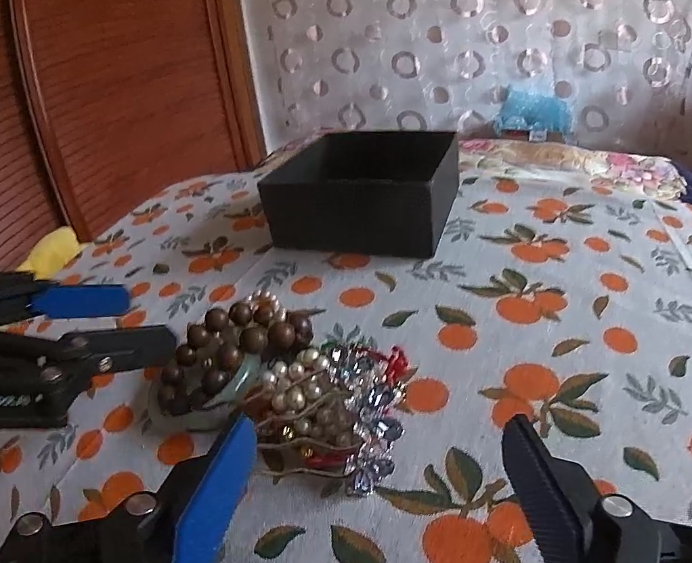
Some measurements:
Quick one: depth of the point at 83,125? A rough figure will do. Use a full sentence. In camera coordinates, the point at 83,125 has a depth of 32in.
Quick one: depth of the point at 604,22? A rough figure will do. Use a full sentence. In camera coordinates, the point at 604,22 has a depth of 55in.
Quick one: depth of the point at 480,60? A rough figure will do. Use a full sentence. In camera coordinates, the point at 480,60 has a depth of 70in.
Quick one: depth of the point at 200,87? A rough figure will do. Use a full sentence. In camera coordinates, the point at 200,87 has a depth of 47in.
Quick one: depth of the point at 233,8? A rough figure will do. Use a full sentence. In camera coordinates, the point at 233,8 has a depth of 75in.
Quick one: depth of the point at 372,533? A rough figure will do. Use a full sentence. In camera coordinates, the point at 372,533 has a depth of 5in.
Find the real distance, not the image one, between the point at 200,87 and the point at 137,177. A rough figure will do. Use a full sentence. The distance of the point at 200,87 from the point at 137,177 is about 15in.
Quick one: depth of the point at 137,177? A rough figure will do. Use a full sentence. The distance between the lens and the point at 137,177 is 40in.
